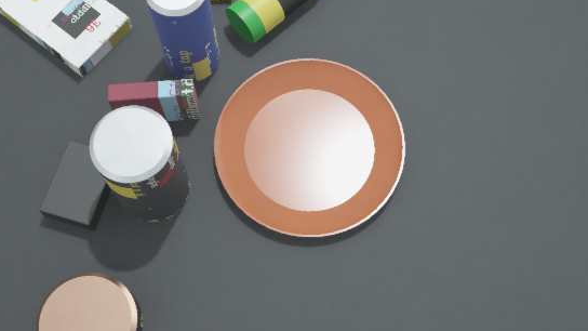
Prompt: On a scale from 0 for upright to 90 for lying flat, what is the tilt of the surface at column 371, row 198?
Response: 66 deg

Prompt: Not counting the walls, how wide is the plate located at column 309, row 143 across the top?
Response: 7 inches

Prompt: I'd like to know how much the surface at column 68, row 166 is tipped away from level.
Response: 0 deg

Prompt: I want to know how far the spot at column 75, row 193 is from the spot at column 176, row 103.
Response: 5 inches

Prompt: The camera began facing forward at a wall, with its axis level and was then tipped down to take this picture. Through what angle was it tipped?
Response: 71 deg

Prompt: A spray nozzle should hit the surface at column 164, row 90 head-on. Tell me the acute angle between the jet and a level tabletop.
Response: 89 deg

